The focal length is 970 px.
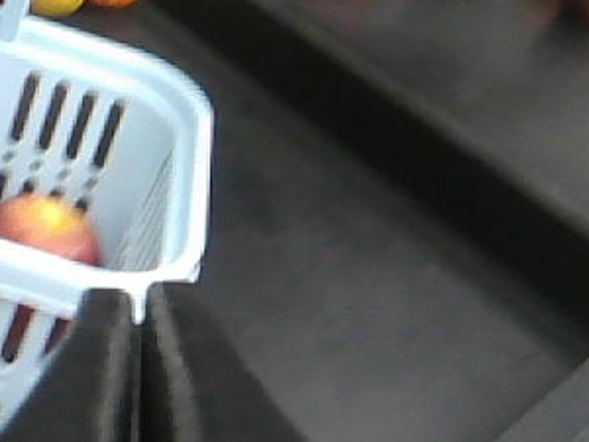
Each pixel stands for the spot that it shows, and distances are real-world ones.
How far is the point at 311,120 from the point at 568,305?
0.26 meters

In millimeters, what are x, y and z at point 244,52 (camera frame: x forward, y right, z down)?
(912, -47, -158)

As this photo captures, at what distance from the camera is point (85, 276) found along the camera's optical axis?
1.189 ft

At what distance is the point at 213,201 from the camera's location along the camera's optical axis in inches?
28.26

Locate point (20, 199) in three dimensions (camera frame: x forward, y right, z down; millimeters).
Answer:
(515, -148, -10)

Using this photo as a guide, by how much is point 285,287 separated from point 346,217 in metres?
0.13

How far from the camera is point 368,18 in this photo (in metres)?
1.25

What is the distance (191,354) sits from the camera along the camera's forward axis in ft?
0.32

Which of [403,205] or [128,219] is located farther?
[403,205]

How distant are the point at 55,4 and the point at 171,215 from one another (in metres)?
0.45

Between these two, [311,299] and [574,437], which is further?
[311,299]

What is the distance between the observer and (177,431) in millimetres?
87

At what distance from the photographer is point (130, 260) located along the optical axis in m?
0.50

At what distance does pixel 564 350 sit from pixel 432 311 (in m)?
0.10

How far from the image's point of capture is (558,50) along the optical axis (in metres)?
1.43

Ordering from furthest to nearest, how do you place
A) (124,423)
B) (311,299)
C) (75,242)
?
(311,299)
(75,242)
(124,423)

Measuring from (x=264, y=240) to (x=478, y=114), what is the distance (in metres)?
0.47

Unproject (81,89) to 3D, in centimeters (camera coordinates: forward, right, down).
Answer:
(51.9, -11.6, -7.1)

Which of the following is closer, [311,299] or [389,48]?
[311,299]

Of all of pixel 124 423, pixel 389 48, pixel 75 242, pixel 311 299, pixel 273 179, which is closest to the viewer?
pixel 124 423

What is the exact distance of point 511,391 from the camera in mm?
687

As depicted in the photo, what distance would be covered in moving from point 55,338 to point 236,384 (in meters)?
0.32

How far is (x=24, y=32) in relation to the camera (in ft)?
1.66
